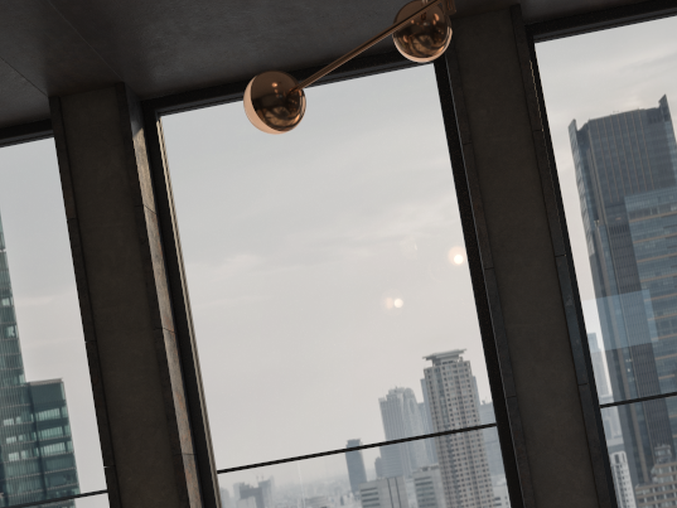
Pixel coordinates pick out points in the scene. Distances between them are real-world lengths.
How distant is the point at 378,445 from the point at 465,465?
0.43 metres

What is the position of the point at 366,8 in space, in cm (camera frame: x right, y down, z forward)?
(13, -108, 516)

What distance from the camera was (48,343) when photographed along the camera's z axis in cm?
568

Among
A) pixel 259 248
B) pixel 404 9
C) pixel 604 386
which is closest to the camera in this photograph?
pixel 404 9

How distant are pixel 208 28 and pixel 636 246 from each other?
2227 mm

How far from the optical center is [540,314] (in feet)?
16.7

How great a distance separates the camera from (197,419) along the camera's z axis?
5.46 meters

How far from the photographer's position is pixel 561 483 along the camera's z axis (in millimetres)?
4943

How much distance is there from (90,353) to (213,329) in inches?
24.2

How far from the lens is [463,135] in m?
5.28

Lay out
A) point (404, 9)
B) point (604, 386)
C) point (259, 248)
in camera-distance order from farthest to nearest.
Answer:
1. point (259, 248)
2. point (604, 386)
3. point (404, 9)

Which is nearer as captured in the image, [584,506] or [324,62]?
[584,506]

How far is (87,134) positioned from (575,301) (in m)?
2.48

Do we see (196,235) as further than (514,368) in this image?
Yes

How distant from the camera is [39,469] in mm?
5562

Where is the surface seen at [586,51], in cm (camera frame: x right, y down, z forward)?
(122, -99, 558)

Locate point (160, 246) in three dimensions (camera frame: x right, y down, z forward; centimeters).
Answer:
(-87, -3, 558)

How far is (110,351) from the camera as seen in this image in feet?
17.5

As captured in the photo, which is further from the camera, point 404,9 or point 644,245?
point 644,245

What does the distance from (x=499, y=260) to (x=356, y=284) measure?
2.48 feet

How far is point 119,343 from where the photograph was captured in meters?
5.35

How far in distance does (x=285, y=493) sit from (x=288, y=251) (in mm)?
1197

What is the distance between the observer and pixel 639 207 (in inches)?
213
